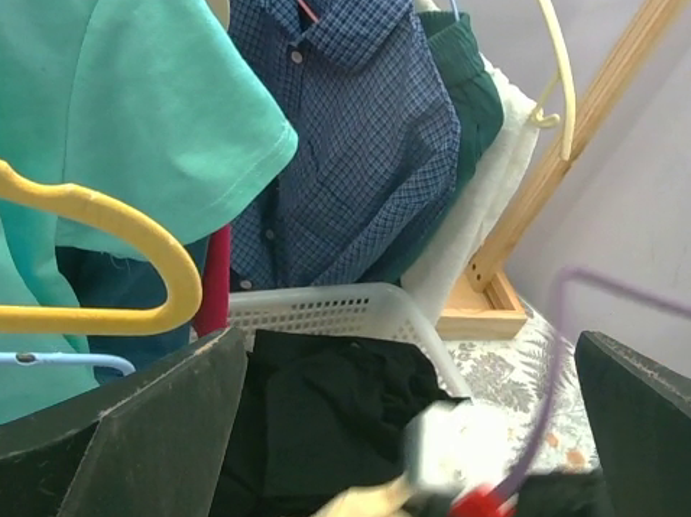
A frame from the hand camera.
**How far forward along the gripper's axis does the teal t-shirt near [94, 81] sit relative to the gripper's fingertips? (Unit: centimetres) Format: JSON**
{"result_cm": 15.0}

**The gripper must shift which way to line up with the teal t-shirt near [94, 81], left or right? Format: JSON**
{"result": "left"}

